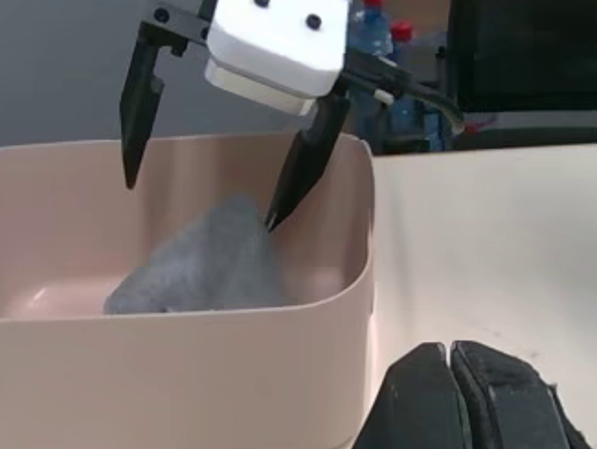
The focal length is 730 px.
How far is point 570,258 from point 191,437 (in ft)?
0.852

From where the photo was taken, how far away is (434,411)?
2.78 inches

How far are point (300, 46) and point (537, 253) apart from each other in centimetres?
25.9

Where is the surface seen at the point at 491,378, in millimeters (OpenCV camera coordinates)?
(21, 16, 75)

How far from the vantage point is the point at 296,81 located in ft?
0.830

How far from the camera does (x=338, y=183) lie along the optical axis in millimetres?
373

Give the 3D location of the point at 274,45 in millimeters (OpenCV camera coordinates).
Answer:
(-7, -58, 247)

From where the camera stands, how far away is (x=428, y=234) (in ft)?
1.571

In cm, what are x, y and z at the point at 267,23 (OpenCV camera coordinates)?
(-1.0, -6.6, 24.9)

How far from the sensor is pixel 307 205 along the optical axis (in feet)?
1.266

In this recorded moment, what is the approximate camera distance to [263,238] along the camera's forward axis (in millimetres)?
373

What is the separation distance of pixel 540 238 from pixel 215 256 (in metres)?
0.222

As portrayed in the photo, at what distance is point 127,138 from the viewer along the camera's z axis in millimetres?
340

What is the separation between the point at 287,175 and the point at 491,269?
155 millimetres

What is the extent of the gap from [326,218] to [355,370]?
10.8cm

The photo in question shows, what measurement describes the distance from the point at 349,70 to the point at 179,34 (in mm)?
68

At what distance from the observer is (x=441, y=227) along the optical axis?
484 millimetres

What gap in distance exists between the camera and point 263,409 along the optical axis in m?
0.301
